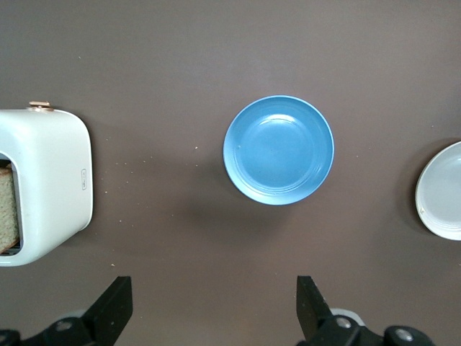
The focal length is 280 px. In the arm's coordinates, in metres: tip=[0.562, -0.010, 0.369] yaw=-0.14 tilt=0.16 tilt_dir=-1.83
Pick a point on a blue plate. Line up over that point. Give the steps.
Blue plate: pixel (279, 150)
Where the gripper would land: (230, 161)
Gap right in the image: about 0.091 m
Gap up in the image: about 0.017 m
Image right, in the arm's axes = (cos(yaw), sin(yaw)) = (cos(-0.14), sin(-0.14)) = (0.990, -0.140)
Image up, in the arm's axes = (-sin(yaw), cos(yaw)) = (0.140, 0.990)
Move = gap right * image right + gap up * image up = 0.091 * (0.990, -0.140) + 0.017 * (0.140, 0.990) = (0.092, 0.004) m
Goal = tip + move = (0.562, -0.010) + (0.092, 0.004) = (0.654, -0.006) m
Length of the move = sqrt(0.092^2 + 0.004^2) = 0.092 m
Lined up before the move (within 0.02 m)? 0.092 >= 0.02, so no
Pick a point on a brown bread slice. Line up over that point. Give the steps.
Brown bread slice: pixel (6, 210)
Where the gripper would land: (230, 161)
Gap right in the image: about -0.301 m
Gap up in the image: about -0.030 m
Image right, in the arm's axes = (cos(yaw), sin(yaw)) = (cos(-0.14), sin(-0.14)) = (0.990, -0.140)
Image up, in the arm's axes = (-sin(yaw), cos(yaw)) = (0.140, 0.990)
Move = gap right * image right + gap up * image up = -0.301 * (0.990, -0.140) + (-0.030) * (0.140, 0.990) = (-0.302, 0.012) m
Goal = tip + move = (0.562, -0.010) + (-0.302, 0.012) = (0.260, 0.002) m
Length of the move = sqrt((-0.302)^2 + 0.012^2) = 0.302 m
Lined up before the move (within 0.02 m)? 0.302 >= 0.02, so no
